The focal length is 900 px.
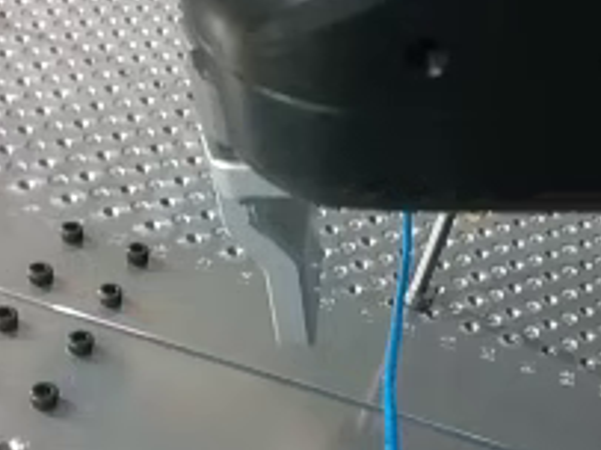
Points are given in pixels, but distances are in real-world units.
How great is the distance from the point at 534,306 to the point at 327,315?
11.5 centimetres

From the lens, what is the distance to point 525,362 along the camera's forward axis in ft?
1.367

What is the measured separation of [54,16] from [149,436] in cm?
31.4

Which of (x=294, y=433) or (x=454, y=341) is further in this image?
(x=454, y=341)

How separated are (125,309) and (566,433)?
0.656 ft

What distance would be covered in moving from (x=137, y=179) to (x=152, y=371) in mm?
125

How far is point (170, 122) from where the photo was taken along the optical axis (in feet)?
1.659

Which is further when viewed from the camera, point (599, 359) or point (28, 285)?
point (599, 359)

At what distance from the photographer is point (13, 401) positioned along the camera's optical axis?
1.130ft

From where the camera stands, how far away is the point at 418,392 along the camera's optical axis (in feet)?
1.275

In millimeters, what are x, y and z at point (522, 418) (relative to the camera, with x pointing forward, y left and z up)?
(389, -98, -86)

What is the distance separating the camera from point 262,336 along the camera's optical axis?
39.5 centimetres

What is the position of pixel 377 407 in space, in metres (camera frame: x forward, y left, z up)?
(0.379, -0.032, -0.078)

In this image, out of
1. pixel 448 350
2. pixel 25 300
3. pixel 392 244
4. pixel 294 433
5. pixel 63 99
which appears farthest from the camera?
pixel 63 99

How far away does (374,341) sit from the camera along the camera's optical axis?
1.336ft

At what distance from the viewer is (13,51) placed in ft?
1.725

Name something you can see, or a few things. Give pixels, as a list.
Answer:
- blue cable (392,410)

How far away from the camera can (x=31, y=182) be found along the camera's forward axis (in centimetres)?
44.3
